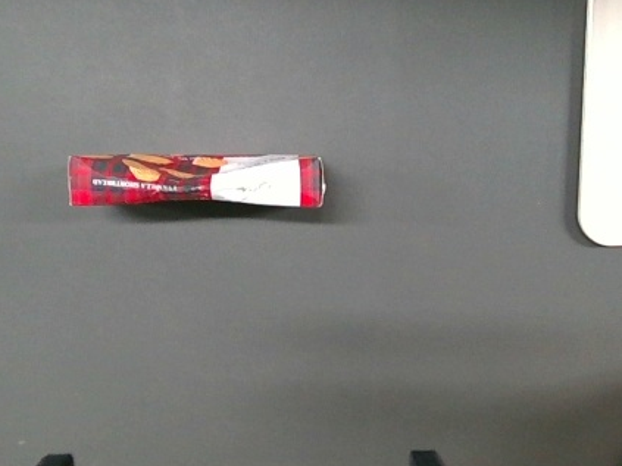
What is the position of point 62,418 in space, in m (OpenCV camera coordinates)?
(-0.265, 0.197, 0.580)

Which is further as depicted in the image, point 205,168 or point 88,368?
point 88,368

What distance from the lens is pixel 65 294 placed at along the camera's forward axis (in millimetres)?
569

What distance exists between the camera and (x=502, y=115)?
0.57 meters

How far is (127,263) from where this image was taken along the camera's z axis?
570 millimetres

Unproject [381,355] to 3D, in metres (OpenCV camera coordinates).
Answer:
(0.073, 0.127, 0.590)

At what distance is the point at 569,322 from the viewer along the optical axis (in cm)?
59.6

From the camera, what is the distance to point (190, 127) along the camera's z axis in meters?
0.56

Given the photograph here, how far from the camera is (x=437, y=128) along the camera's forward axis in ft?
1.88

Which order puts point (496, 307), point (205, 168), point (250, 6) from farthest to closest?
1. point (496, 307)
2. point (250, 6)
3. point (205, 168)

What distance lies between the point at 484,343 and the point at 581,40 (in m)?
0.31

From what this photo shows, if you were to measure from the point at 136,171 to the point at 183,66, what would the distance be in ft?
0.51

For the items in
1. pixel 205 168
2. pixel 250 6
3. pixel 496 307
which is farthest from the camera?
pixel 496 307

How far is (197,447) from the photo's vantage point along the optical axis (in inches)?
23.18

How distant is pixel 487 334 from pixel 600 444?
177 mm

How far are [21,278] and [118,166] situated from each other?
0.683ft

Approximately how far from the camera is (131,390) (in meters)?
0.58

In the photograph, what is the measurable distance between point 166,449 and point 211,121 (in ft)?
1.13

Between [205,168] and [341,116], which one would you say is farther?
[341,116]

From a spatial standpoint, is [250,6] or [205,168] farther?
[250,6]

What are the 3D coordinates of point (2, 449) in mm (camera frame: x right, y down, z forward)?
(-333, 232, 579)

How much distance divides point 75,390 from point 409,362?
35.2cm

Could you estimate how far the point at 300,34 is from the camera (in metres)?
0.56
